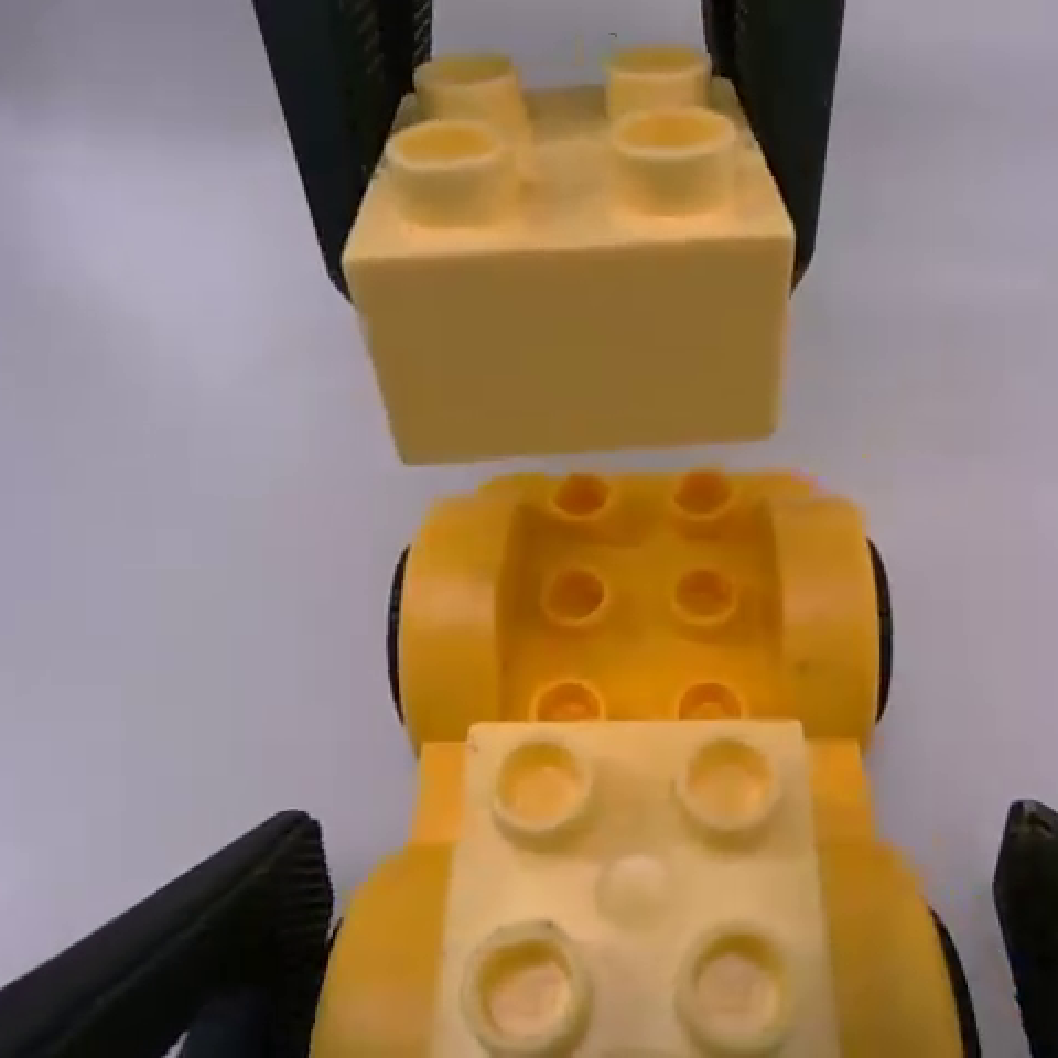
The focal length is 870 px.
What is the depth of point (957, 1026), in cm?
6.9
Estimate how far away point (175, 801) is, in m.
0.12
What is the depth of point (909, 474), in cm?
15.4
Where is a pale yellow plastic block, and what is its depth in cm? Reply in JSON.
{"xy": [633, 913], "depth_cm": 7.1}
